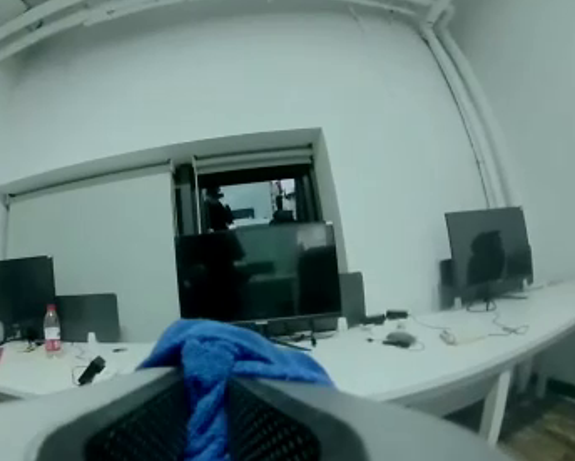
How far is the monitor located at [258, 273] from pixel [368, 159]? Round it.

0.9 metres

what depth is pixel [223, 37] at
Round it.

Around 1.4 metres.

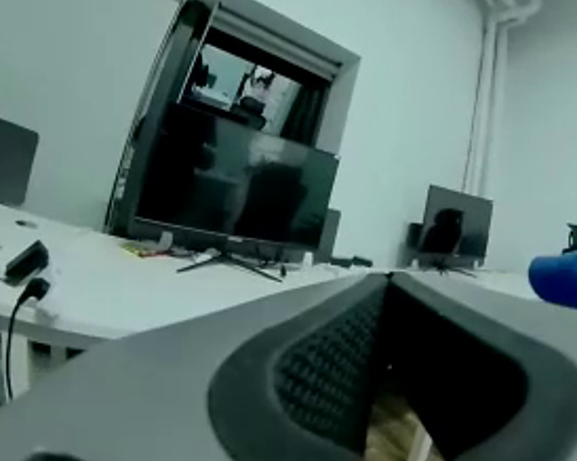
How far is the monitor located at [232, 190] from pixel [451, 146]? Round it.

1.5 metres

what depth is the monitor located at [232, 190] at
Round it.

Around 1.0 metres.

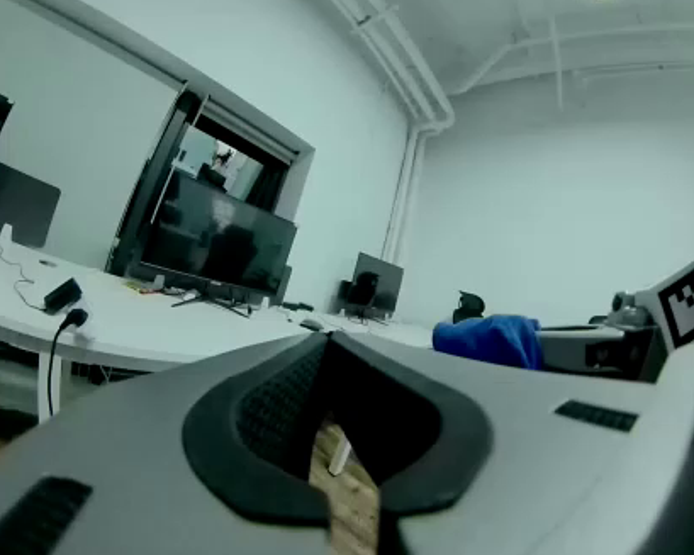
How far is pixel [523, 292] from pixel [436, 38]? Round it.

2.5 metres

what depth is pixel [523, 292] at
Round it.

Around 1.9 metres.

